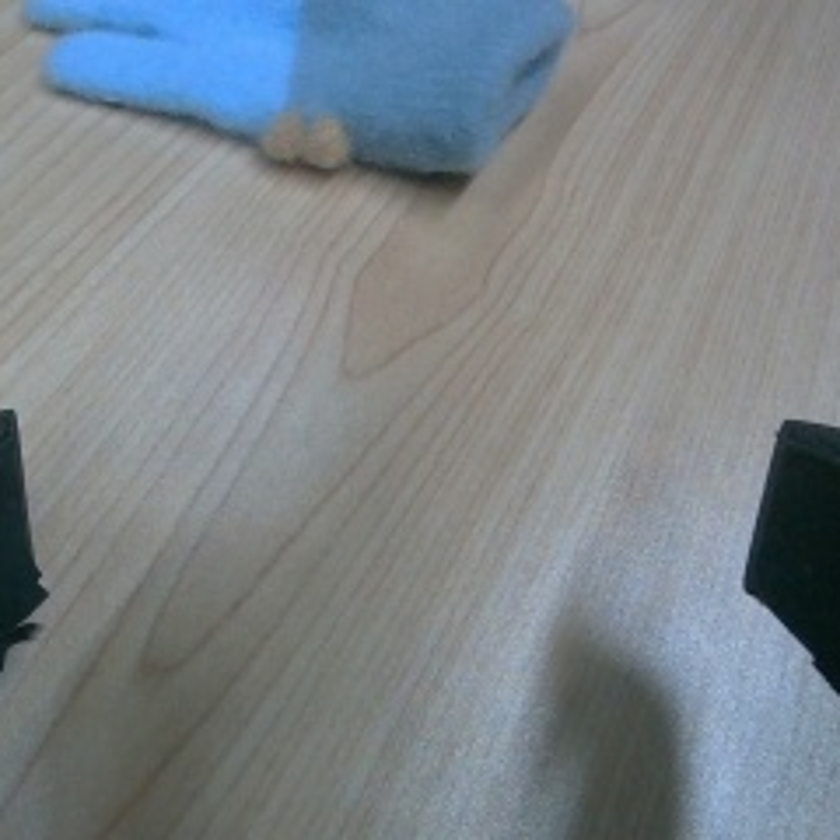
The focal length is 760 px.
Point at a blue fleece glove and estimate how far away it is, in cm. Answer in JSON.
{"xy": [383, 82], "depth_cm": 15.3}
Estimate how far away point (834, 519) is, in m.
0.077
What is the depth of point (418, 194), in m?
0.160
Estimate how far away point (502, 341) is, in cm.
13.9
